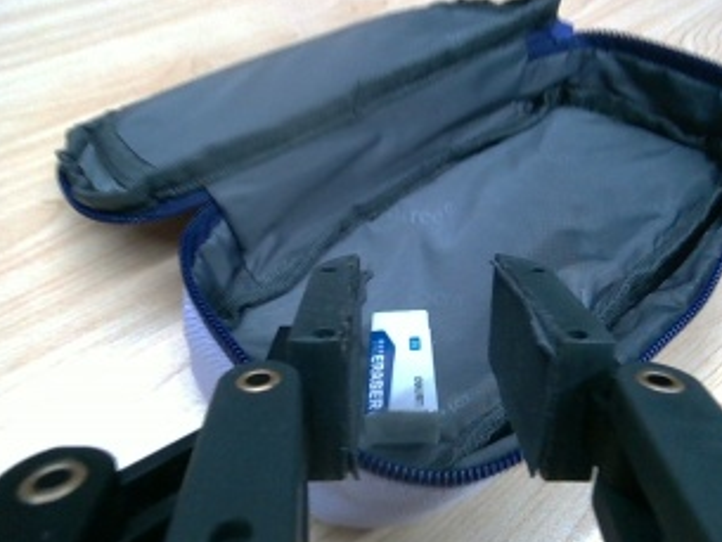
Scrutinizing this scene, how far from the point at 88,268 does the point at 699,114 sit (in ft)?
0.848

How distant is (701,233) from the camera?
7.54 inches

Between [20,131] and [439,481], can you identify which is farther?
[20,131]

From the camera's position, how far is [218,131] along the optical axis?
0.624 ft

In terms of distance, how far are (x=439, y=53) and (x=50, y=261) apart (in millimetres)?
173

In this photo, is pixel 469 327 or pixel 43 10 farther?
pixel 43 10

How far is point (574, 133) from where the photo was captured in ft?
0.779

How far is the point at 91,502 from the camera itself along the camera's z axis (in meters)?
0.054

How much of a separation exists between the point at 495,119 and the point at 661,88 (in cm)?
7.4

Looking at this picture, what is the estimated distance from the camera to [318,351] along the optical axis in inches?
2.95

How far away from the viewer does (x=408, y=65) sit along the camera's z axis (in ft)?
0.683

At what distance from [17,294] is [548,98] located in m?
0.242

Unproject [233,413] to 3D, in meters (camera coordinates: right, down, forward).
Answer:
(-0.016, 0.018, 0.064)

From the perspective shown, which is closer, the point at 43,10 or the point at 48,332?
the point at 48,332

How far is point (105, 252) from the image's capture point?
19.8 centimetres

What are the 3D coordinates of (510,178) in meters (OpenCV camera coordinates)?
(0.065, -0.040, 0.220)

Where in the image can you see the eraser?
(403, 377)

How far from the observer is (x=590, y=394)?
7.4cm
